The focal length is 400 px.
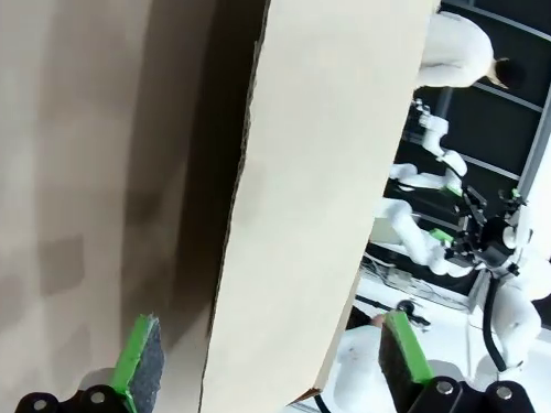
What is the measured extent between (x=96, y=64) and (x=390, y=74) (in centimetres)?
14.2

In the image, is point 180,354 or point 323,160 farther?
point 180,354

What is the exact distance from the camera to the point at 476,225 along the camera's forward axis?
69.2 centimetres

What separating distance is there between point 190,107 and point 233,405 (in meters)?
0.162

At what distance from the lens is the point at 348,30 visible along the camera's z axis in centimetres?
15.2

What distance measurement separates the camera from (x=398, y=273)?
5.313m

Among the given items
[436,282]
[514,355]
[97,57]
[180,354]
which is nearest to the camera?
[97,57]

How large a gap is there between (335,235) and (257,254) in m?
0.065

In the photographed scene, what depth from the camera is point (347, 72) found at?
0.163 meters

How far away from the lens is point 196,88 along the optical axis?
0.190m

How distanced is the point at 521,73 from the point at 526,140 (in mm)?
2575

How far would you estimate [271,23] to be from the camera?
0.396 feet

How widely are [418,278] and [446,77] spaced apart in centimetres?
391.1

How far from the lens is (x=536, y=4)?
3.375 m

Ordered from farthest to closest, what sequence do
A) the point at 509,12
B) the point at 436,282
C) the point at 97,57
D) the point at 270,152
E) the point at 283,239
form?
the point at 436,282
the point at 509,12
the point at 283,239
the point at 270,152
the point at 97,57

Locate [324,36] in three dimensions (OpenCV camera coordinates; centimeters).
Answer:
(1.9, -6.5, 14.2)

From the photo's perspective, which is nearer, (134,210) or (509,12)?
(134,210)

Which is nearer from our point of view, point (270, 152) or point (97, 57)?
point (97, 57)

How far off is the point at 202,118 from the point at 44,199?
4.15 inches

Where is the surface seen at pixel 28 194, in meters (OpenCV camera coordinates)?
(-0.079, -0.004, 0.110)

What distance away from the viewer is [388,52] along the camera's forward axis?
18.4 centimetres

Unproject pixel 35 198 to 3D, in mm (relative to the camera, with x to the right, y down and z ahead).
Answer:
(-78, -3, 114)

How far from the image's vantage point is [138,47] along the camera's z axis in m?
0.140
